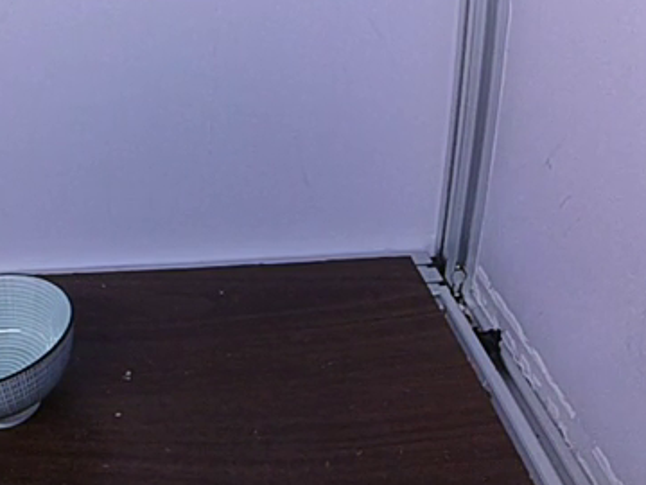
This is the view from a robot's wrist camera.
### Can you estimate how far pixel [496, 20] is from pixel [438, 279]?
1: 380mm 2: 1153mm 3: 218mm 4: 662mm
3

### Give me the range from the camera to the counter located at [264, 444].
1: 318mm 2: 514mm 3: 197mm
1

### Which of these two is further from the camera: pixel [496, 20], pixel [438, 279]?
1: pixel [438, 279] 2: pixel [496, 20]
1

### Using depth, how far is the counter located at [264, 444] from pixel [603, 97]?
1: 277mm 2: 448mm
1

### Say the depth of pixel [266, 458].
1: 308mm 2: 214mm
1

### Give the depth of pixel [603, 97] relative to the camera.
1: 326mm 2: 485mm
1

### At what distance from the camera does pixel [13, 263] appear?
1: 1576mm 2: 481mm 3: 871mm
2

### Find the distance between pixel [575, 200] and the camera.
1: 156mm 2: 369mm 3: 240mm
2

